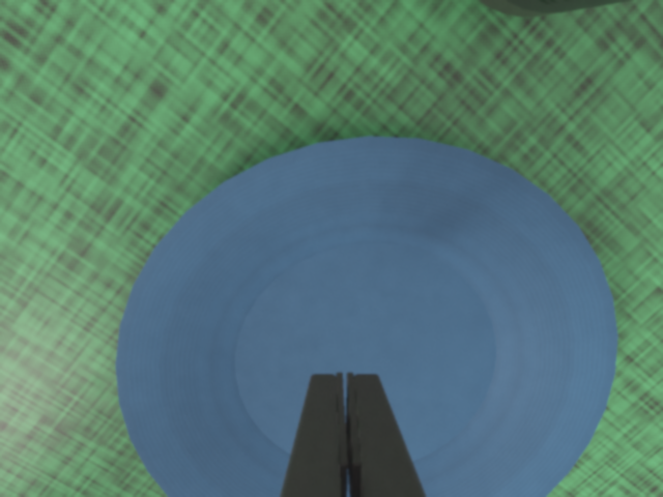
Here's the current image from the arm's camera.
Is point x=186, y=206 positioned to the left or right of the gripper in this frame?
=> left
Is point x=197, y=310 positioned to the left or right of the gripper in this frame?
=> left
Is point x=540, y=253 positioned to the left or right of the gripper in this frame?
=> right
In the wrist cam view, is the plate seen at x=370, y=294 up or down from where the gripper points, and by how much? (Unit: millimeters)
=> 9 up
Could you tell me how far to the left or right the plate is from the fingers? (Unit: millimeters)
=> 10 right
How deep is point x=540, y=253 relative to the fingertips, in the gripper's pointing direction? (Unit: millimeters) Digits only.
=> 35
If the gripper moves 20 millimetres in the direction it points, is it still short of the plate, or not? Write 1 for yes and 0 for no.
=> 1
